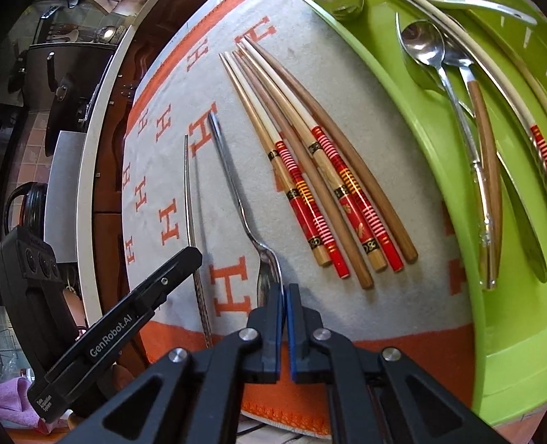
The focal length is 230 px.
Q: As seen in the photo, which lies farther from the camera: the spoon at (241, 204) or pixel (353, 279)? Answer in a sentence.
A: As for the spoon at (241, 204) and pixel (353, 279), the farther away is the spoon at (241, 204).
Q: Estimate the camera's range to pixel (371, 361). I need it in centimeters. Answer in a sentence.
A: Measured from the camera, pixel (371, 361) is 6 centimeters away.
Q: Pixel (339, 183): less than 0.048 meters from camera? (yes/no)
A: no
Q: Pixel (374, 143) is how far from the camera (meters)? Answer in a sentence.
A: In this image, the depth of pixel (374, 143) is roughly 0.11 meters.
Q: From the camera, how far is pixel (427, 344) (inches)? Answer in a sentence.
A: Pixel (427, 344) sits 3 inches from the camera.
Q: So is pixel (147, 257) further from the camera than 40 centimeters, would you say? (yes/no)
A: no
